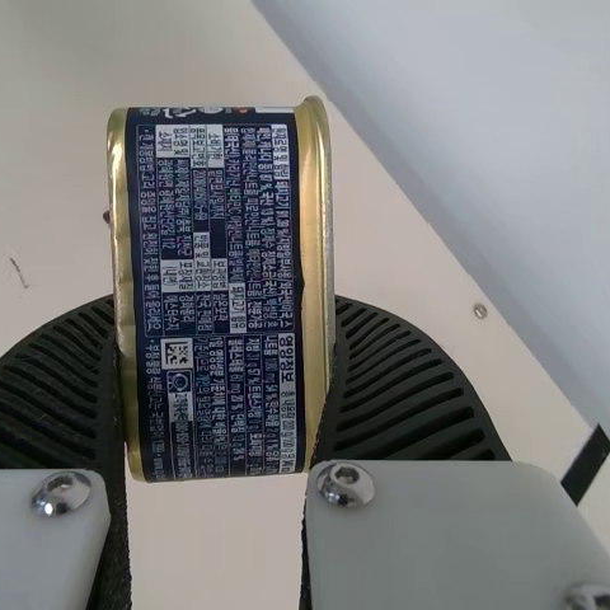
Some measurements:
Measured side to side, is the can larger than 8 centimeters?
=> no
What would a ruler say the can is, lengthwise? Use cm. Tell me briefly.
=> Roughly 8 centimeters at its longest.
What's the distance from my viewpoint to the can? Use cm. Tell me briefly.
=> Estimated at 10 centimeters.
